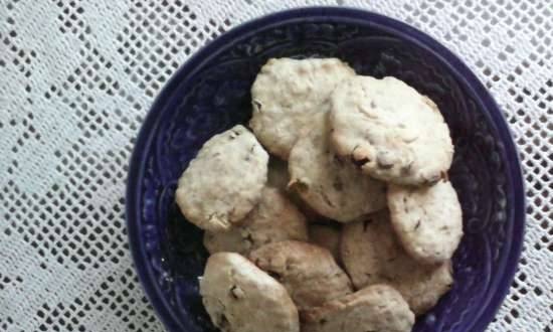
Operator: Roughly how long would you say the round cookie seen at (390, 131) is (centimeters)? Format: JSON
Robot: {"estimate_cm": 6.3}
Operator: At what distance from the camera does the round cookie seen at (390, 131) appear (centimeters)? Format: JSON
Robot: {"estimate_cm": 50.9}
